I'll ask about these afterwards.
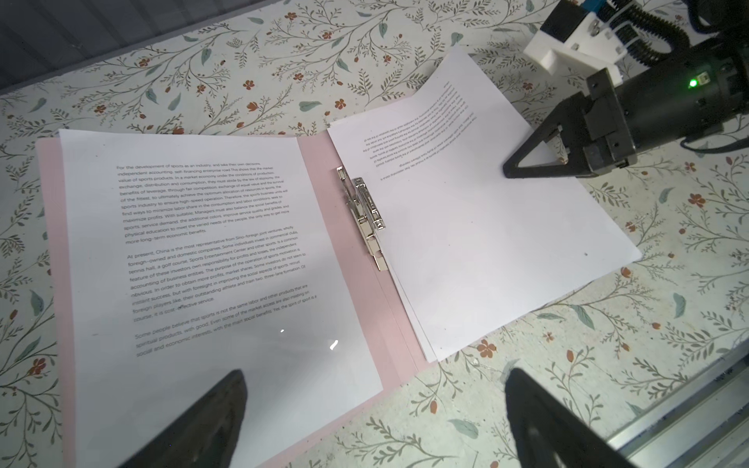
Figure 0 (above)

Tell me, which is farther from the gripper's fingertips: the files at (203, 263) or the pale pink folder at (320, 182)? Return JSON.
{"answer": "pale pink folder"}
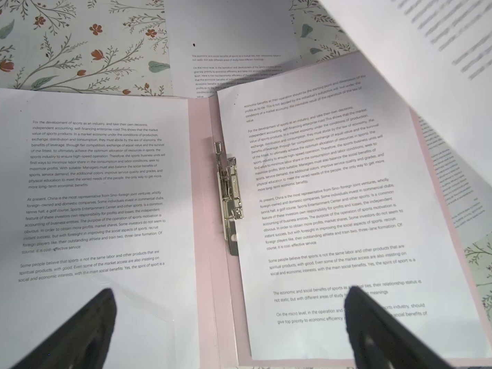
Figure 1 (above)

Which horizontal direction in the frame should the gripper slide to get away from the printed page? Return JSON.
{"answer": "left"}
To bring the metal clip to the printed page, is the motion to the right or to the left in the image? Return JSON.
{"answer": "right"}
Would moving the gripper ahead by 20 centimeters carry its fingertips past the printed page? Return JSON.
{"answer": true}
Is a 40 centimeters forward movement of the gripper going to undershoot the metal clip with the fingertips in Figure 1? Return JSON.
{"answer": false}
